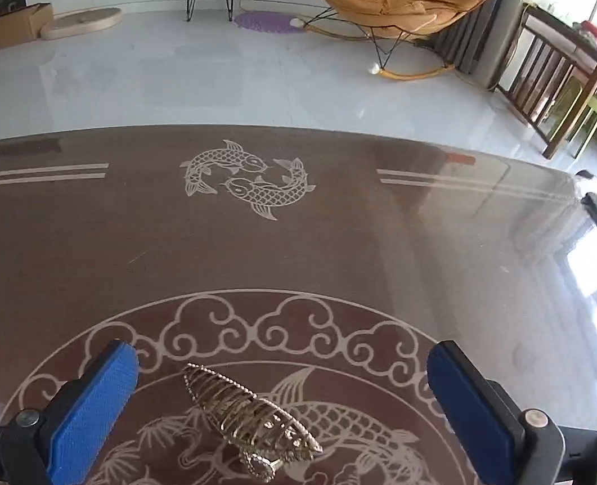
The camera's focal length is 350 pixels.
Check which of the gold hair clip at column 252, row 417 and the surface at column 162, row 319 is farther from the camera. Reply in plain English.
Of the gold hair clip at column 252, row 417 and the surface at column 162, row 319, the one with the larger depth is the surface at column 162, row 319.
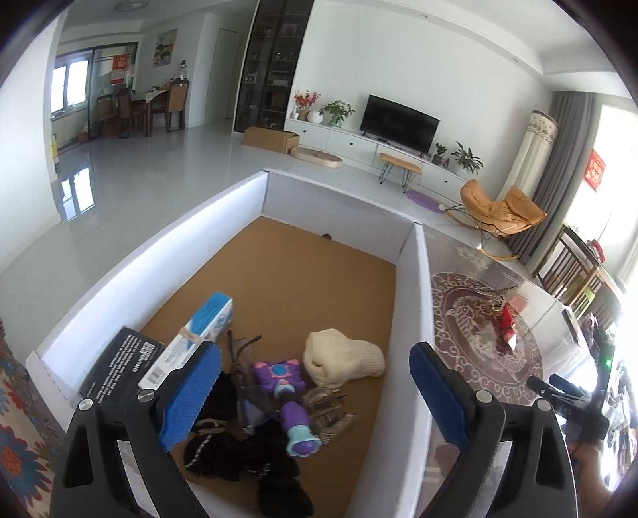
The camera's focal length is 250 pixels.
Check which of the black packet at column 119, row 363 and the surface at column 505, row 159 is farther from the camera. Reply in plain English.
Of the black packet at column 119, row 363 and the surface at column 505, row 159, the one with the larger depth is the surface at column 505, row 159.
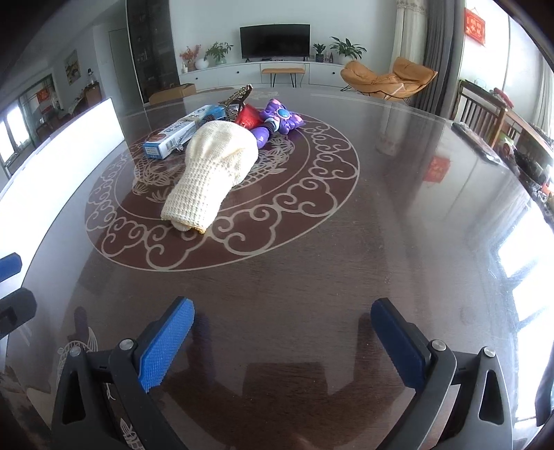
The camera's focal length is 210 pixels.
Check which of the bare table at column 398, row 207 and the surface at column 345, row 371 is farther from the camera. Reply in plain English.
Of the bare table at column 398, row 207 and the surface at column 345, row 371, the one with the larger depth is the bare table at column 398, row 207.
